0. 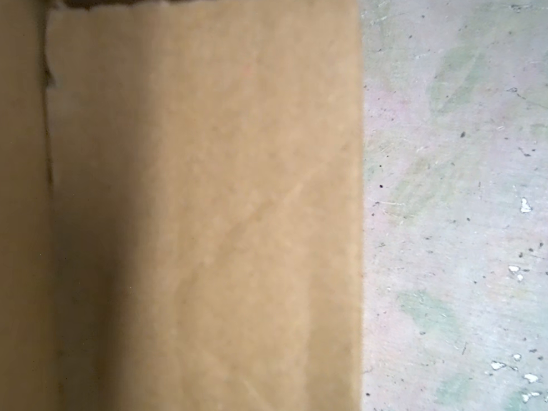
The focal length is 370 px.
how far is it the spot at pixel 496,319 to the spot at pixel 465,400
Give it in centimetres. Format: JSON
{"answer_cm": 4.3}
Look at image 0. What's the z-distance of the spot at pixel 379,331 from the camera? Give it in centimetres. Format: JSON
{"answer_cm": 21.4}
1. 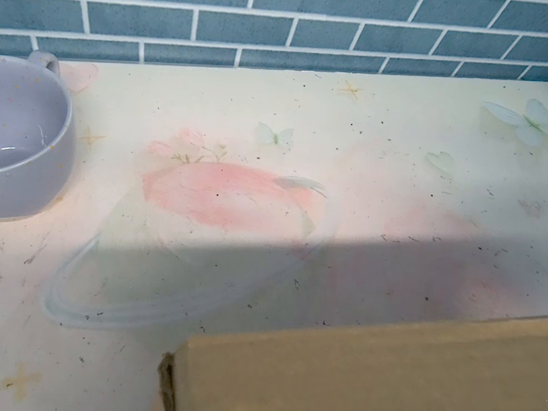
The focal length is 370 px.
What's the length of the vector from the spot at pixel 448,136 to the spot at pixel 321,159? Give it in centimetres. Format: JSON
{"answer_cm": 18.6}
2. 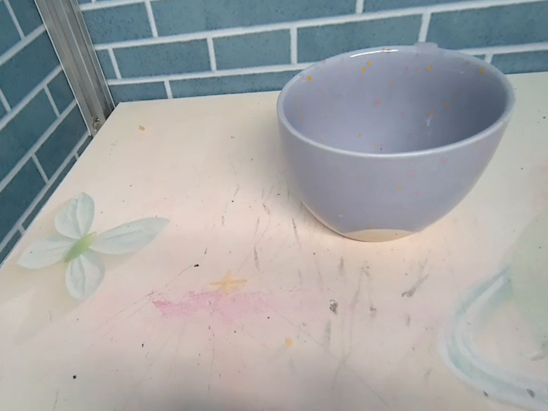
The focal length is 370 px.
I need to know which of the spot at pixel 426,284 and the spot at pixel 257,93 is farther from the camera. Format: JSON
{"answer": "spot at pixel 257,93"}
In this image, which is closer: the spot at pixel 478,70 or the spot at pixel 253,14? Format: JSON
{"answer": "spot at pixel 478,70"}
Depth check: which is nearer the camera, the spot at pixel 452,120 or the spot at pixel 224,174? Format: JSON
{"answer": "spot at pixel 452,120"}
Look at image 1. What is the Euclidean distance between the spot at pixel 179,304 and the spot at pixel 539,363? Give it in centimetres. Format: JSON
{"answer_cm": 21.5}
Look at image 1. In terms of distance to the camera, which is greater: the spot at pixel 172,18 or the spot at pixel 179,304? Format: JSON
{"answer": "spot at pixel 172,18"}
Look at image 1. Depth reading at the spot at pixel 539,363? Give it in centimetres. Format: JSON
{"answer_cm": 11.8}
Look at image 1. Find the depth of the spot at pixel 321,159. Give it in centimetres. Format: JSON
{"answer_cm": 41.5}
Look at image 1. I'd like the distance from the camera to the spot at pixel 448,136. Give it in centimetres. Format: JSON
{"answer_cm": 50.6}
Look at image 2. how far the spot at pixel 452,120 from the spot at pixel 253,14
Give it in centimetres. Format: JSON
{"answer_cm": 22.4}
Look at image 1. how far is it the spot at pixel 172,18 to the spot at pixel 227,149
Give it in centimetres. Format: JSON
{"answer_cm": 17.7}
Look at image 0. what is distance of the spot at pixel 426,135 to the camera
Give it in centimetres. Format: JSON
{"answer_cm": 21.8}
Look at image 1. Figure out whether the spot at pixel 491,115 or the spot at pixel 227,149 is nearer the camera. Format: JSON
{"answer": "spot at pixel 227,149"}
